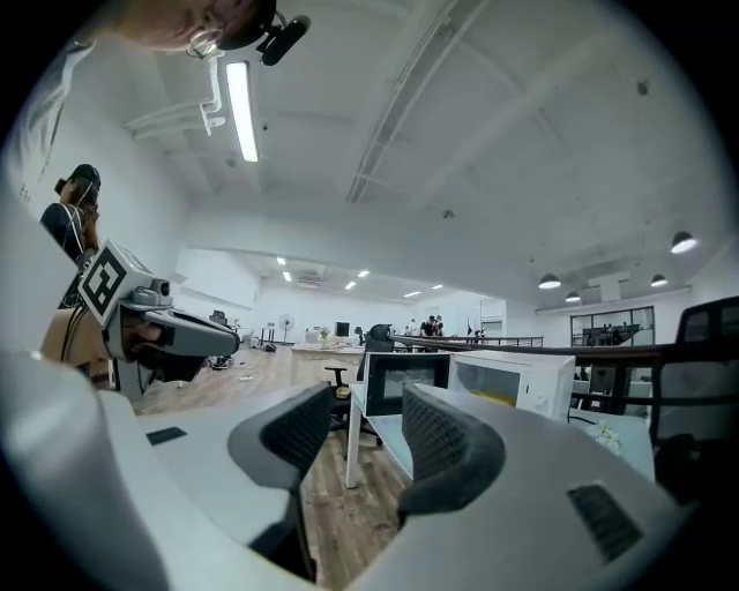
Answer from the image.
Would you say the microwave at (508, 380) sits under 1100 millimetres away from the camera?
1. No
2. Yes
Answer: 2
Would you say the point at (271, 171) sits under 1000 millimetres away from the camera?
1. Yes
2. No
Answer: 2
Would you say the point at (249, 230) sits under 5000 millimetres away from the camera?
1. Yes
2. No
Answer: 1
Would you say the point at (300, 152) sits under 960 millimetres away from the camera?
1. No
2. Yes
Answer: 1
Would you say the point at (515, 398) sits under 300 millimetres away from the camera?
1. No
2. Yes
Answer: 1
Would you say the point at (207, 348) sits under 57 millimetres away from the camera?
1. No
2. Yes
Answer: 1
